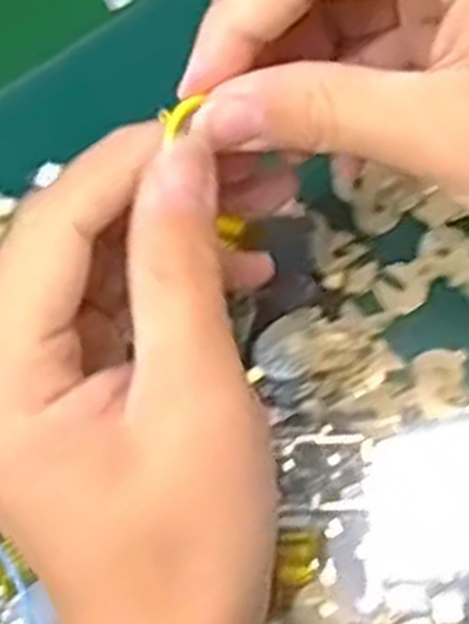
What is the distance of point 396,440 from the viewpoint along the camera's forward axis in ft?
1.18

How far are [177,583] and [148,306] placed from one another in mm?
65

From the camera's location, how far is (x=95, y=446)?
0.826 feet

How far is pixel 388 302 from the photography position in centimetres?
37.9

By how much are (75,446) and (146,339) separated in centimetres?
2.9

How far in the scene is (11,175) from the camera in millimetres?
414

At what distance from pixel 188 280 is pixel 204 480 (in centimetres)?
4.6

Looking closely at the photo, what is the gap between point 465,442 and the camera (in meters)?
0.36

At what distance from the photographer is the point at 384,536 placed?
35.4 centimetres

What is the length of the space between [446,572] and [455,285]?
9.6cm

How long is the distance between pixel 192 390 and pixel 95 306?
5.5 centimetres

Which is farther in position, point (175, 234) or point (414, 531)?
point (414, 531)

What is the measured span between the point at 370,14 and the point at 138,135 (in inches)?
2.91

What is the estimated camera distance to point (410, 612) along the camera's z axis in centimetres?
34.7

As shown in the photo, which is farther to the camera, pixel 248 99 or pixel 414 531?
pixel 414 531

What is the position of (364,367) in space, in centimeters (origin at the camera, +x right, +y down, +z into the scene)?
(4.5, 1.9, 37.1)

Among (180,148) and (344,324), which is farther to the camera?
(344,324)

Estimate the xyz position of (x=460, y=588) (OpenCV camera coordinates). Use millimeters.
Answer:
(71, 87, 345)

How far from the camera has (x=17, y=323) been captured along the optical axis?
0.815 feet

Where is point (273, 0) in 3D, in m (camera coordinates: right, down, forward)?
(0.009, -0.073, 0.250)

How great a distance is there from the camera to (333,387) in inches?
14.60
